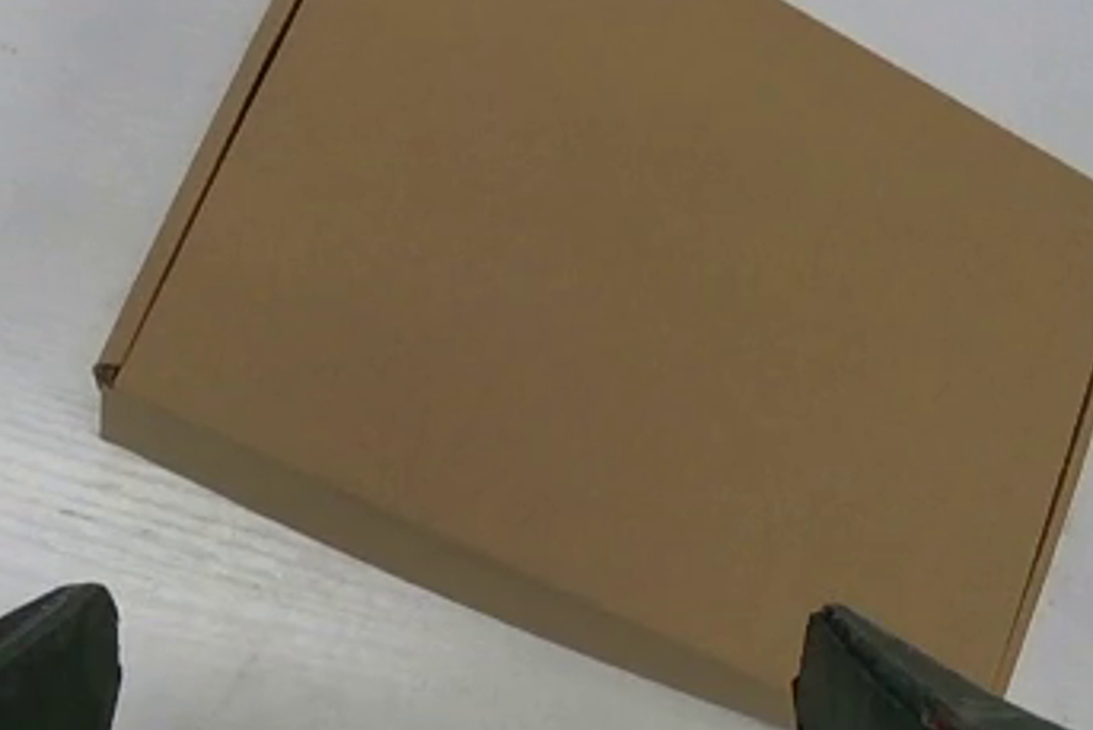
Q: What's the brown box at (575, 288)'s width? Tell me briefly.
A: The span of the brown box at (575, 288) from edge to edge is 26 centimeters.
